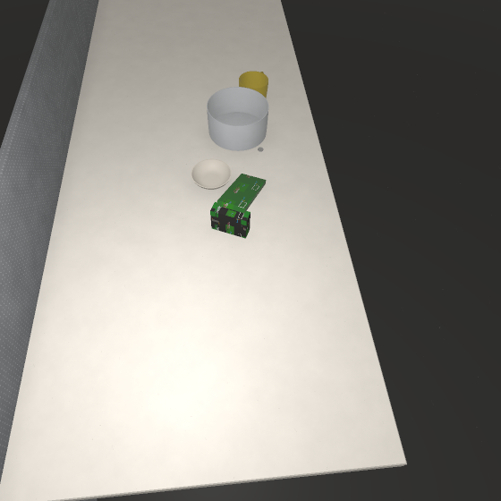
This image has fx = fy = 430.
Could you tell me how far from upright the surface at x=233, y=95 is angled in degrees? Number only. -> 1
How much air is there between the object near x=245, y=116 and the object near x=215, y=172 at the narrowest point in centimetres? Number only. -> 7.9
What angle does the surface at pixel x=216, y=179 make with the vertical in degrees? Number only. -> 88
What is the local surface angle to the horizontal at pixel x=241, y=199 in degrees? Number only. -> 23
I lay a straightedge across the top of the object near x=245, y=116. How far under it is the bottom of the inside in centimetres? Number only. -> 9.3
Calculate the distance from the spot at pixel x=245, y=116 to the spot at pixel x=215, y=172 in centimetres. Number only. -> 27.3
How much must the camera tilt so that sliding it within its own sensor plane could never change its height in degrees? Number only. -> 34
